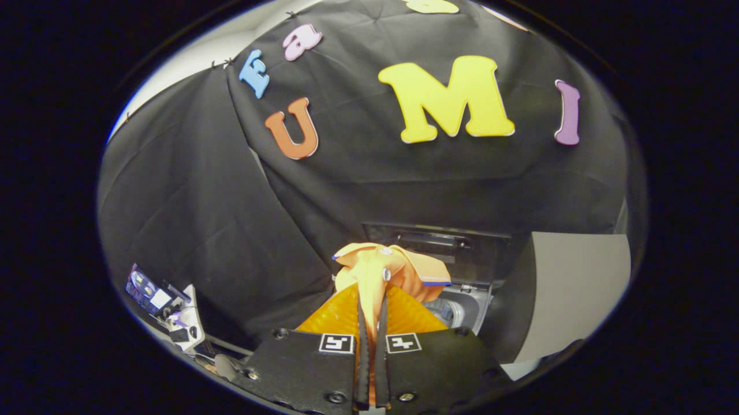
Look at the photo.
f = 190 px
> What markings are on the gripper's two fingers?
Each finger has a square black-and-white marker on it.
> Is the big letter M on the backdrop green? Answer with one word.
No
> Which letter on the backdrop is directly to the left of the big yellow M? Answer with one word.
U
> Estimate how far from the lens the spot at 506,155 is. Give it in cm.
46.2 cm.
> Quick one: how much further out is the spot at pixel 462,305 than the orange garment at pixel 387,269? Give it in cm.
26.0 cm.
